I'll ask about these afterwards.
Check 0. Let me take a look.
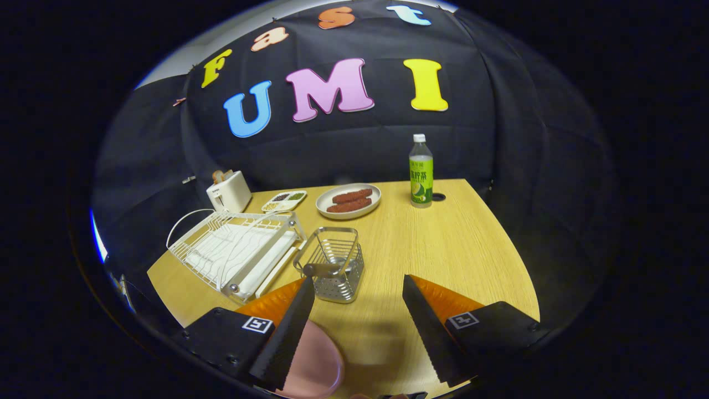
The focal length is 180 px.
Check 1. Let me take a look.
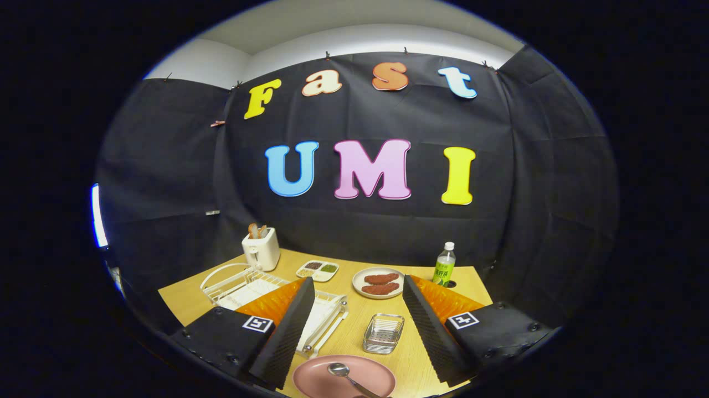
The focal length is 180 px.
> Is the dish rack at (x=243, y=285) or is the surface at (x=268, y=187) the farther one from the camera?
the surface at (x=268, y=187)
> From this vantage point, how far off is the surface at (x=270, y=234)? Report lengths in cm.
about 72.1 centimetres
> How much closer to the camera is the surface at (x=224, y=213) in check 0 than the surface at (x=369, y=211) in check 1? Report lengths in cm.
24.7 centimetres
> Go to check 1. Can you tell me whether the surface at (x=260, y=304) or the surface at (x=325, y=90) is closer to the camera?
the surface at (x=260, y=304)
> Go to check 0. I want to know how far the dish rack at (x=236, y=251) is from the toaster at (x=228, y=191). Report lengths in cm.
about 32.1 centimetres
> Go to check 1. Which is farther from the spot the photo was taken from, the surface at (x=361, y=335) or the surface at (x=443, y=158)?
the surface at (x=443, y=158)
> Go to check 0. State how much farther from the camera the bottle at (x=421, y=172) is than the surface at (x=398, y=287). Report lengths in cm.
about 16.0 centimetres
